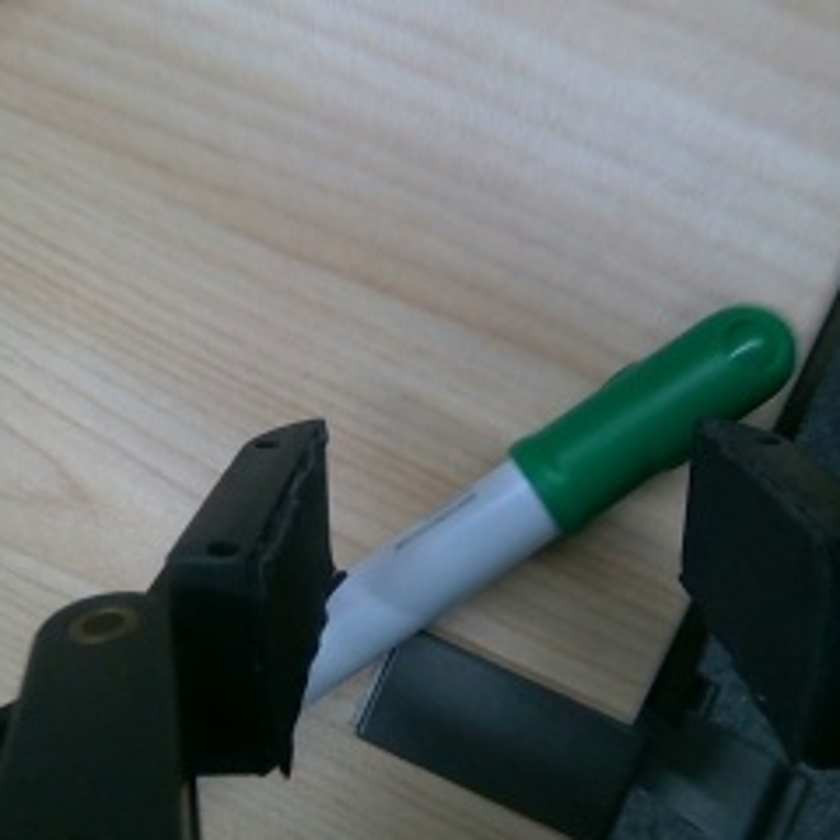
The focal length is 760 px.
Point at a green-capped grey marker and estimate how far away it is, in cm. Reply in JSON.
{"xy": [586, 460], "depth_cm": 12.0}
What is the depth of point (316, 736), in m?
0.129
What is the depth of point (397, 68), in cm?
13.4
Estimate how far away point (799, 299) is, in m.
0.129
